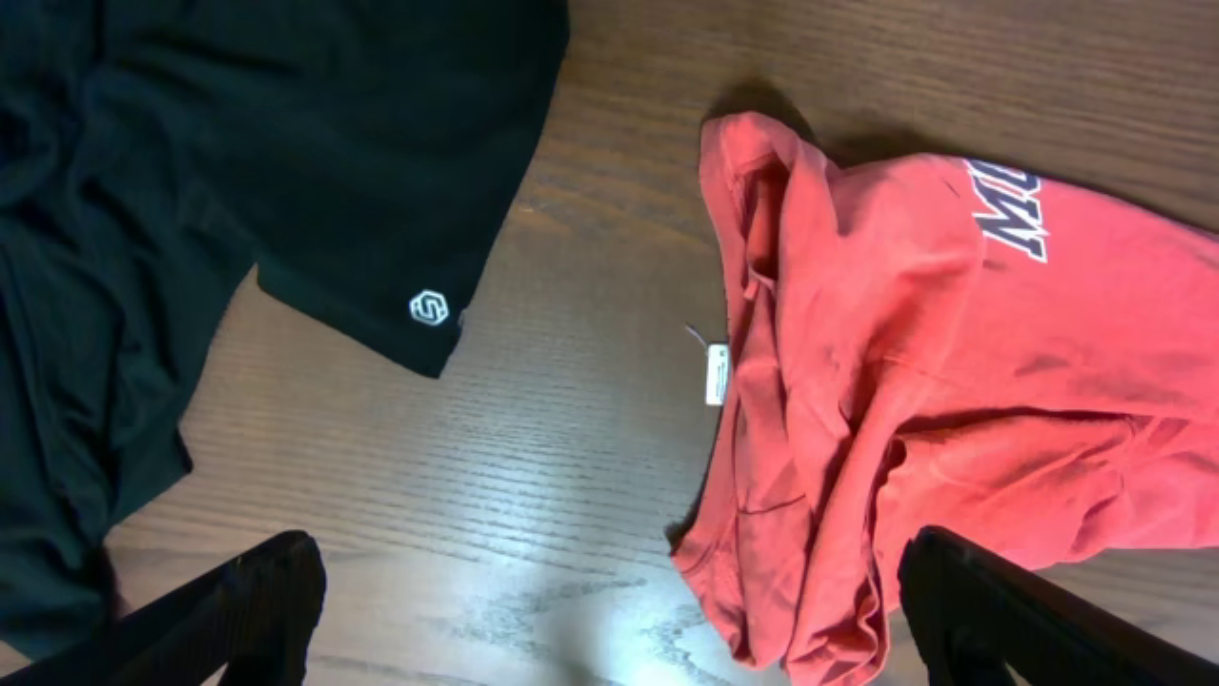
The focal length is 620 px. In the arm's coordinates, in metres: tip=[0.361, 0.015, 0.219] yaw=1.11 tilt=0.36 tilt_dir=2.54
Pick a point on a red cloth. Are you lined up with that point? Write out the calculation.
Red cloth: at (976, 307)
Where the gripper would land: (588, 364)
Error right in the image ≈ 0.192 m
Error up in the image ≈ 0.033 m
Image right, in the arm's axes = (cos(yaw), sin(yaw)) = (cos(1.11), sin(1.11)) = (0.445, 0.896)
Image up, in the arm's axes = (-sin(yaw), cos(yaw)) = (-0.896, 0.445)
Move = error right · image right + error up · image up = 0.192 · (0.445, 0.896) + 0.033 · (-0.896, 0.445) = (0.056, 0.187) m
New position = tip + move = (0.361, 0.015) + (0.056, 0.187) = (0.417, 0.202) m
Distance to move = √(0.056² + 0.187²) = 0.195 m
Lined up (within 0.02 m)? 0.195 ≥ 0.02, so no
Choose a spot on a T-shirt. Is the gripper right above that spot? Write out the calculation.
T-shirt: at (294, 136)
Where the gripper would land: (588, 364)
Error right in the image ≈ -0.140 m
Error up in the image ≈ 0.110 m
Image right, in the arm's axes = (cos(yaw), sin(yaw)) = (cos(1.11), sin(1.11)) = (0.445, 0.896)
Image up, in the arm's axes = (-sin(yaw), cos(yaw)) = (-0.896, 0.445)
Move = error right · image right + error up · image up = -0.140 · (0.445, 0.896) + 0.110 · (-0.896, 0.445) = (-0.161, -0.076) m
New position = tip + move = (0.361, 0.015) + (-0.161, -0.076) = (0.200, -0.061) m
Distance to move = √((-0.161)² + (-0.076)²) = 0.178 m
Lined up (within 0.02 m)? 0.178 ≥ 0.02, so no
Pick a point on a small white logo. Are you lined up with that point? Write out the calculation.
Small white logo: at (429, 307)
Where the gripper would land: (588, 364)
Error right in the image ≈ -0.079 m
Error up in the image ≈ 0.029 m
Image right, in the arm's axes = (cos(yaw), sin(yaw)) = (cos(1.11), sin(1.11)) = (0.445, 0.896)
Image up, in the arm's axes = (-sin(yaw), cos(yaw)) = (-0.896, 0.445)
Move = error right · image right + error up · image up = -0.079 · (0.445, 0.896) + 0.029 · (-0.896, 0.445) = (-0.061, -0.058) m
New position = tip + move = (0.361, 0.015) + (-0.061, -0.058) = (0.300, -0.043) m
Distance to move = √((-0.061)² + (-0.058)²) = 0.084 m
Lined up (within 0.02 m)? 0.084 ≥ 0.02, so no
